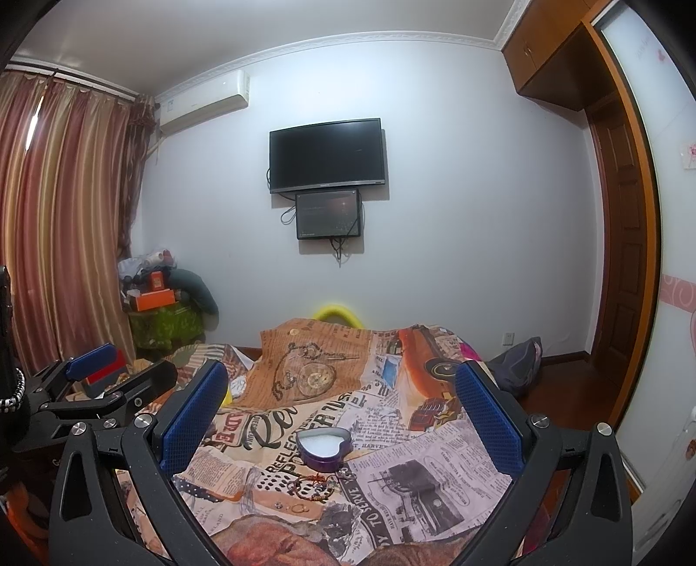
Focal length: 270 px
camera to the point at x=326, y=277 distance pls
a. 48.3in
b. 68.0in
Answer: b
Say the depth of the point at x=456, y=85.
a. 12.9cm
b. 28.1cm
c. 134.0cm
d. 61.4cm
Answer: c
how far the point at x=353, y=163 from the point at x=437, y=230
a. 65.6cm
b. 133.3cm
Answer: a
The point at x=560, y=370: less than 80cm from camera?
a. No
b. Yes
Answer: a
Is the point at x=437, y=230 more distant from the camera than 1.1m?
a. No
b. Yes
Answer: b
